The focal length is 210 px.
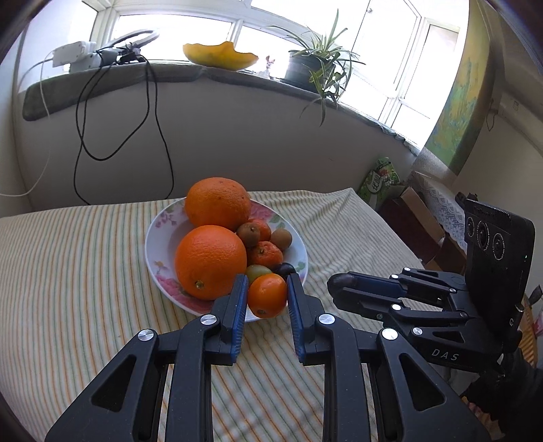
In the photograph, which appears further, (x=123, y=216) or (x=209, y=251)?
(x=123, y=216)

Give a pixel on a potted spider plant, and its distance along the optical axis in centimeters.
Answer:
(316,68), 39.2 centimeters

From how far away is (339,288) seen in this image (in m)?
0.15

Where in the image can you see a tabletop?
[68, 272]

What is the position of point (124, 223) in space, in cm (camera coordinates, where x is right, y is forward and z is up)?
(-18.7, 22.7, 0.4)

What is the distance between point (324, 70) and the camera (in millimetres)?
357

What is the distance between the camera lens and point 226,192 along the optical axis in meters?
0.21

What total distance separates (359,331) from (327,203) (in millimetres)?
342

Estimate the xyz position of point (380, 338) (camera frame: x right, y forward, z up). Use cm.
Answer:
(4.4, 6.3, -4.4)

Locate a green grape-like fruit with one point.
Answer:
(258, 271)

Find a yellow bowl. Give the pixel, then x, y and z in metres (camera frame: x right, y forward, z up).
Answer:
[221,56], at (-0.094, 0.313, 0.344)

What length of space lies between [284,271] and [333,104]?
1.737 ft

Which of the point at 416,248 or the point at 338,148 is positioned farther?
the point at 416,248

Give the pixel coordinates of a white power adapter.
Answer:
(73,58)

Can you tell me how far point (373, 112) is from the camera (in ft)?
5.10

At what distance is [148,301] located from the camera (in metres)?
0.17

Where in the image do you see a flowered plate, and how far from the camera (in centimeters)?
(160, 238), 20.2 centimeters

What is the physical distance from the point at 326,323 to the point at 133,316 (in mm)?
176

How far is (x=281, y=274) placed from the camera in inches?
7.67

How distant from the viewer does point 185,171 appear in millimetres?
466

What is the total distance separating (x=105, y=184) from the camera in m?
0.37

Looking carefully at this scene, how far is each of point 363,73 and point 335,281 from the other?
178.8 cm

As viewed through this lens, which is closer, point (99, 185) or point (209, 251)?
point (209, 251)
